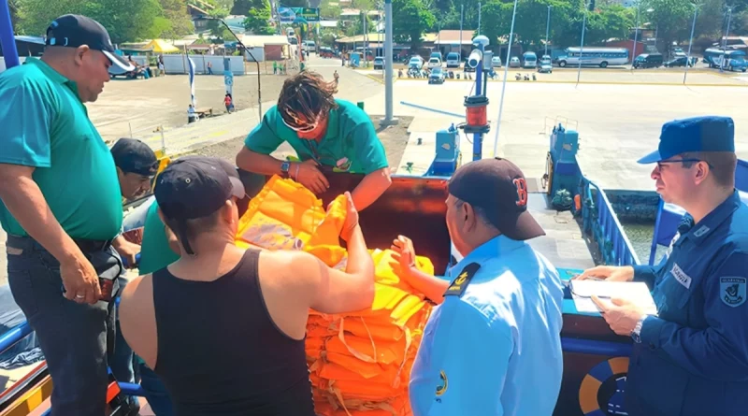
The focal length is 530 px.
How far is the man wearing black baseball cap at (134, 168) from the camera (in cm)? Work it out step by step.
Opposite edges: (132, 138), (132, 199)
Physical size ≈ 36.8 cm
Apparent size = 199 − 138 = 61 px
Depth = focal length × physical size ÷ apparent size = 530 × 36.8 ÷ 61 = 319.7 cm
